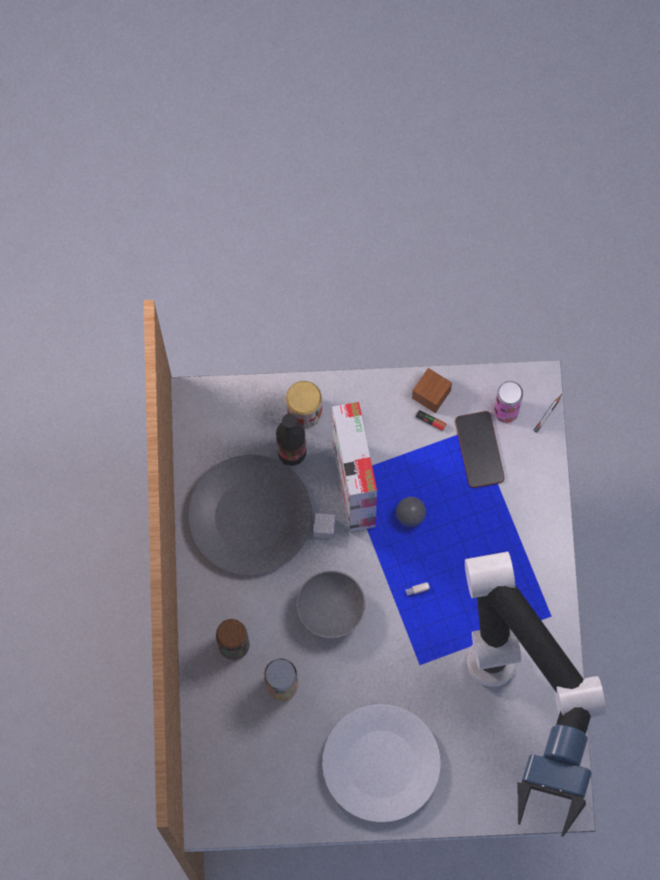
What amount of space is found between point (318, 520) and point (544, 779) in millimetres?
762

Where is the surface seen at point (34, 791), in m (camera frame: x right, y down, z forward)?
(-0.683, 0.815, 5.600)

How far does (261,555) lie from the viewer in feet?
16.41

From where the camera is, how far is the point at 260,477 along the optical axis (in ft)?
16.57

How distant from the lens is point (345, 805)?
484.5 centimetres

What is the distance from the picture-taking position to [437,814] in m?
4.86

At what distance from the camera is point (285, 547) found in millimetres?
5002

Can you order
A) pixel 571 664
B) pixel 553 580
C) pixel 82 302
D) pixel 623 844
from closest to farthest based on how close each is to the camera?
1. pixel 571 664
2. pixel 553 580
3. pixel 623 844
4. pixel 82 302

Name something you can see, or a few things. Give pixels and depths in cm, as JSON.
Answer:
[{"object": "plate", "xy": [250, 515], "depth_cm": 503.1}, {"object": "pencil", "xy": [546, 414], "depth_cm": 508.0}]

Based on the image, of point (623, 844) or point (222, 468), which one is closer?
point (222, 468)

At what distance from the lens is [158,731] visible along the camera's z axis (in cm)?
444.5

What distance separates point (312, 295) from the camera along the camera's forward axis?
233.53 inches

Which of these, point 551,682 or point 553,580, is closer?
point 551,682

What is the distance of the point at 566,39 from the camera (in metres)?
6.12

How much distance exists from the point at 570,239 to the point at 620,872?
60.95 inches

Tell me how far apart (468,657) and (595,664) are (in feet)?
2.74

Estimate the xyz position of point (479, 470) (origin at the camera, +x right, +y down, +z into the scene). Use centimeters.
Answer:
(31.1, 6.4, 504.9)

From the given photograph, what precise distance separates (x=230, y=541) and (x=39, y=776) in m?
0.95
